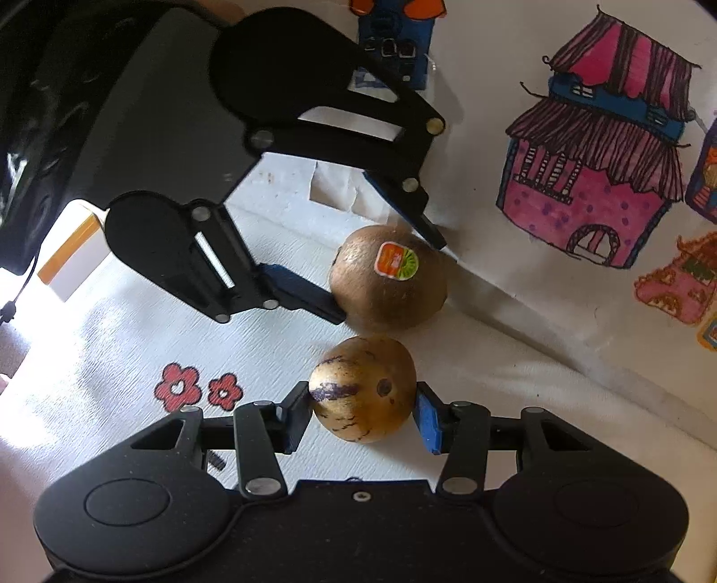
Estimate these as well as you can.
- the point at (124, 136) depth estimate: 8.2 centimeters.
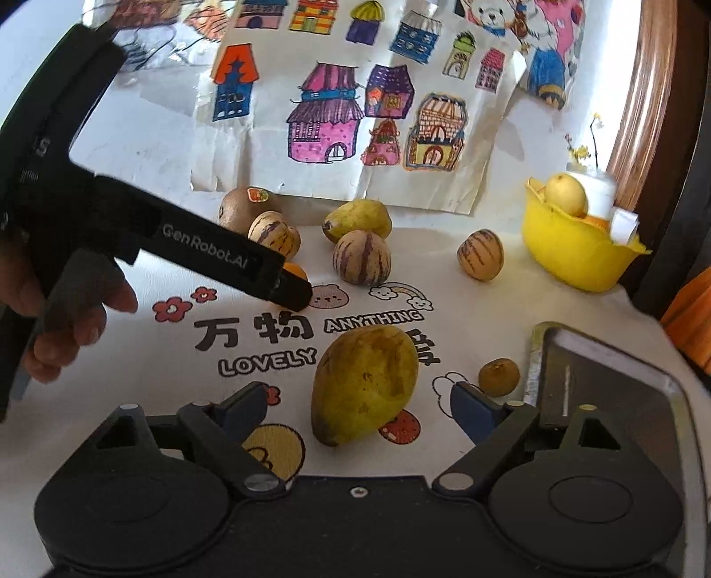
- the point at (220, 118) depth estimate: 26.6 centimeters.
